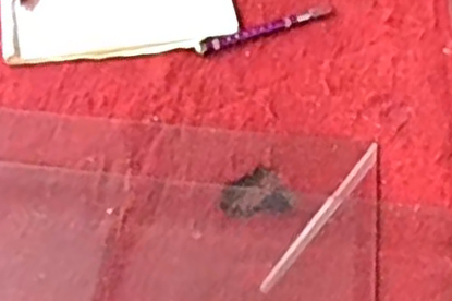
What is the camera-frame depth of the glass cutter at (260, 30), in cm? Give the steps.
Edges: (201, 50), (333, 10)
Real span across the line of sight ~ 15.9 cm
Apparent span = sqrt((333 - 201)**2 + (50 - 10)**2) = 138 px
Focal length ~ 740 px
Depth = focal length * real span / apparent span = 740 * 15.9 / 138 = 85.3 cm
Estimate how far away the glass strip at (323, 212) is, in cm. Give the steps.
Edges: (378, 148), (261, 292)
Real span across the line of sight ~ 17.9 cm
Apparent span = sqrt((378 - 261)**2 + (292 - 148)**2) = 186 px
Depth = focal length * real span / apparent span = 740 * 17.9 / 186 = 71.2 cm
